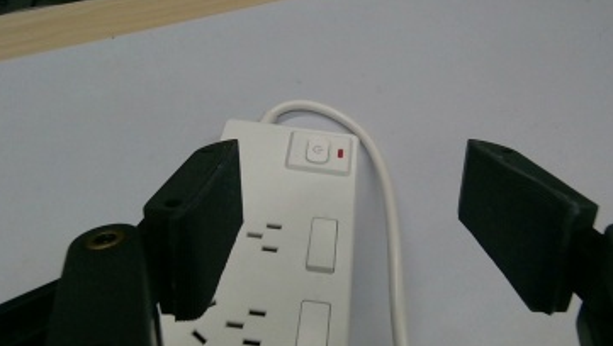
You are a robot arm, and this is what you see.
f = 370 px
Which one's further back, the spot at column 398, row 239 or the spot at column 404, row 46?
[A] the spot at column 404, row 46
[B] the spot at column 398, row 239
[A]
Which one's further back, the spot at column 338, row 338 or the spot at column 527, row 29?
[A] the spot at column 527, row 29
[B] the spot at column 338, row 338
[A]
Which one's further back, the spot at column 29, row 99 or the spot at column 314, row 229?
[A] the spot at column 29, row 99
[B] the spot at column 314, row 229
[A]
What depth would a depth sensor at the camera report for the spot at column 56, row 131?
[A] 26.0cm
[B] 56.8cm
[A]
In the actual world, the spot at column 338, row 338 is how far from the spot at column 404, row 46?
[A] 25.2cm
[B] 16.1cm
[A]
The spot at column 56, row 131 from the spot at column 314, row 229, distance?
[A] 9.9cm
[B] 19.5cm
[B]
Can you estimate how far the spot at column 527, row 29 is from the spot at column 29, row 99?
[A] 20.9cm
[B] 42.7cm
[B]
